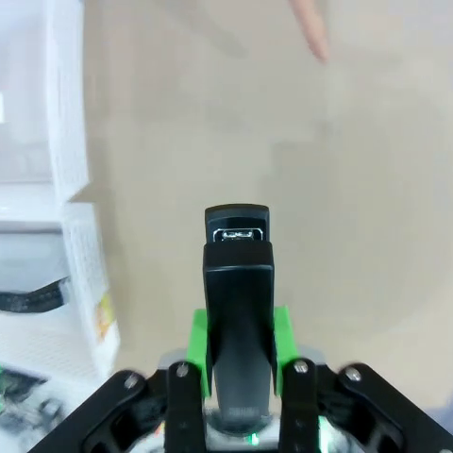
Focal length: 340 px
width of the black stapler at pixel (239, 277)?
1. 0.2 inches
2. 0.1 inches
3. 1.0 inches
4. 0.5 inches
3.
